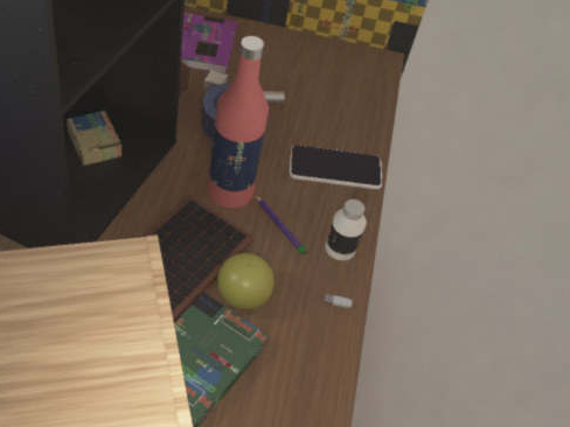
Question: How far off is the box at pixel (94, 138) from whoever took this picture, in meters? Answer in a sentence.
Answer: The box at pixel (94, 138) is at a depth of 1.26 m.

Question: Tell me if the phone at pixel (335, 167) is nearer to the camera than 0.6 m. Reply YES or NO.
Answer: NO

Question: How long would a straight line from the bottle at pixel (346, 231) to the box at pixel (94, 138) be, in meters? Answer in a sentence.
Answer: As the crow flies, the bottle at pixel (346, 231) to the box at pixel (94, 138) is 0.44 m.

